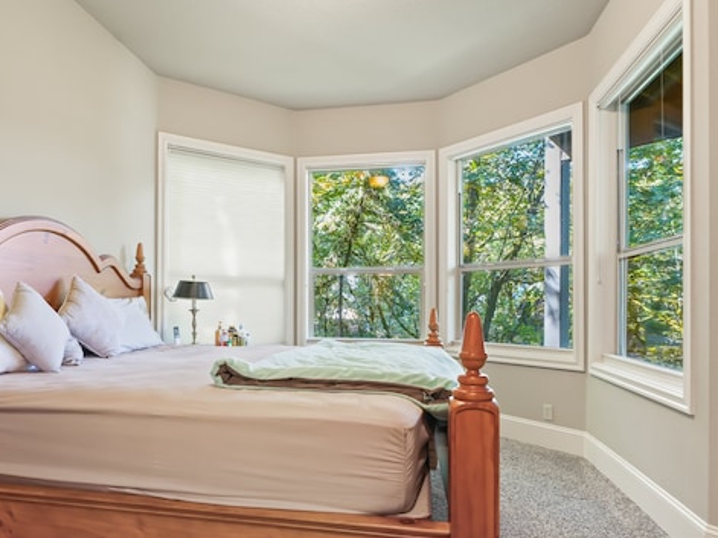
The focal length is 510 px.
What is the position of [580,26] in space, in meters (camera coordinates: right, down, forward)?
(1.35, -1.49, 3.39)

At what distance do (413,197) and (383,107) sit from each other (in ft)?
2.64

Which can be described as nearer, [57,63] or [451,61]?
[57,63]

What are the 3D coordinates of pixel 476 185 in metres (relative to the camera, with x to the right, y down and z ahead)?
(0.92, -0.66, 4.19)

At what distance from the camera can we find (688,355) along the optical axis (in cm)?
211

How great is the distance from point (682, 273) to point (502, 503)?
4.35ft

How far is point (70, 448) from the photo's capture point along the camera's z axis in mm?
1339

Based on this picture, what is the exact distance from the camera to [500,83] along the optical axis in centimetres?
398

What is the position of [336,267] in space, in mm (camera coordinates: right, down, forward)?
(-214, -7, 4498)

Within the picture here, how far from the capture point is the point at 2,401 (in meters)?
1.38

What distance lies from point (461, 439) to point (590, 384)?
242cm

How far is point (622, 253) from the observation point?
10.1 ft

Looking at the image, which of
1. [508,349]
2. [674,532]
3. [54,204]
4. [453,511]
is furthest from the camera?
[508,349]

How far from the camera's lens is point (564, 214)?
3678mm

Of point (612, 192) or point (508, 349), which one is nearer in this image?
point (612, 192)

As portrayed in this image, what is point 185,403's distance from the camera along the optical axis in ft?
4.39

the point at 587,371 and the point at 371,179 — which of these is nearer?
the point at 587,371

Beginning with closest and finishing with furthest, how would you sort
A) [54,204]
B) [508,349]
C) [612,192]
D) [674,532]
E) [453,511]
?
[453,511], [674,532], [54,204], [612,192], [508,349]

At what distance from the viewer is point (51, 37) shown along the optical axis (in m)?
2.68

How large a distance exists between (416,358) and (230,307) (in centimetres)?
244

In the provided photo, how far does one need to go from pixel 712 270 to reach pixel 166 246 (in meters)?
3.27

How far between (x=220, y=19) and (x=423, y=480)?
2.92 m

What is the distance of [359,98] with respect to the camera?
14.1 feet
